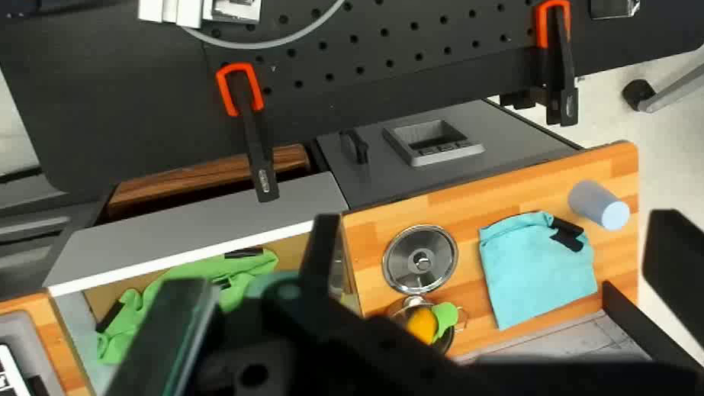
**Verify: the point at (494, 76) has smaller depth from the camera than the wooden worktop located at (464, 205).
1: No
2: Yes**
2

**Can you tell if the point at (234, 137) is more than 11 inches away from the camera?
1: Yes
2: No**
1

**So is the point at (523, 121) further from the camera than 20 inches, would you say?
1: Yes
2: No**
1

**Tell me the distance from the viewpoint to the point at (171, 255).
1: 250.7 inches
2: 121.0 inches
3: 58.4 inches
4: 28.2 inches**
4

